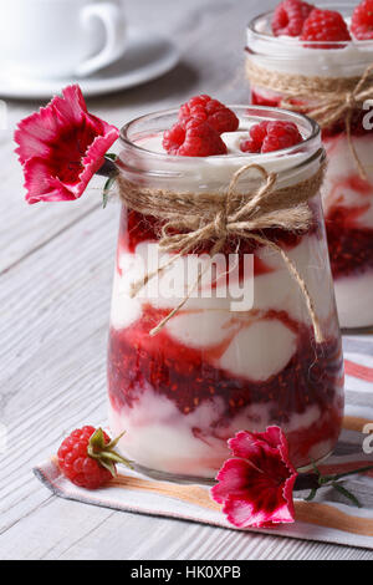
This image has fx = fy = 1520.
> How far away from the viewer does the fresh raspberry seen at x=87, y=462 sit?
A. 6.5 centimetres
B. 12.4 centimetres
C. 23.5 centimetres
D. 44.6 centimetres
D.
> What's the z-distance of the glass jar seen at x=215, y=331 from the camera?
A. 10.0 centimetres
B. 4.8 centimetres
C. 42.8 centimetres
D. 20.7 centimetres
C.
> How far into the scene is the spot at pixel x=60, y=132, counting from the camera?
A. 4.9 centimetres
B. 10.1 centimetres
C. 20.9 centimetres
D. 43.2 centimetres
D.
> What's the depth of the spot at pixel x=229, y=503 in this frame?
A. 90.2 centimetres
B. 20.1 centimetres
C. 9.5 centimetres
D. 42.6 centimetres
D.
